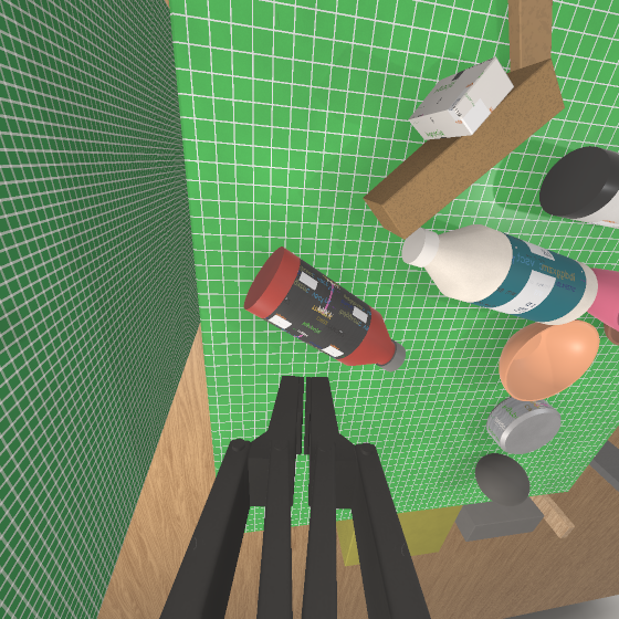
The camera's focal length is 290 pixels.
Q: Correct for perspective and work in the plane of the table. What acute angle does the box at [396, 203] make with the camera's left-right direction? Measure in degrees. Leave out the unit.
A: 40
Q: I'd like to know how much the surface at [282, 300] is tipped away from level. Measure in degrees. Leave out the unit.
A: 4
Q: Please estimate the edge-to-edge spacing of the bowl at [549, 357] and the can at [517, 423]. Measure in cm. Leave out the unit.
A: 3
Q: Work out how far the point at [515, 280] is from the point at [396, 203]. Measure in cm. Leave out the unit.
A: 12
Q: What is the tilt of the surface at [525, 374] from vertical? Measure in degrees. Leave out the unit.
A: 47
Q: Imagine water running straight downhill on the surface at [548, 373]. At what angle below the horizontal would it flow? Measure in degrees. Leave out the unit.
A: 52
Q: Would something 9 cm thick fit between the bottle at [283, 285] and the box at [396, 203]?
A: No.
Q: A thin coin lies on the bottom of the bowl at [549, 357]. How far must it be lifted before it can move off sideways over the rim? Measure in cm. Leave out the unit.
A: 4
